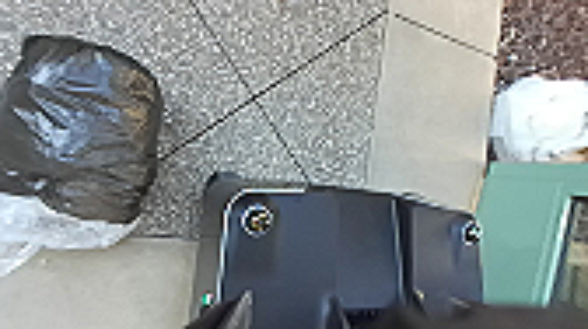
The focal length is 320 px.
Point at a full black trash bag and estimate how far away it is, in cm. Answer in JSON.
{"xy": [82, 127], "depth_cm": 56.3}
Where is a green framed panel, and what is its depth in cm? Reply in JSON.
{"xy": [526, 229], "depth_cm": 106.0}
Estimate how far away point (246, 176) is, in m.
0.84
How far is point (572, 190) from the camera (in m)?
0.98
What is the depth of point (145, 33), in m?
0.77
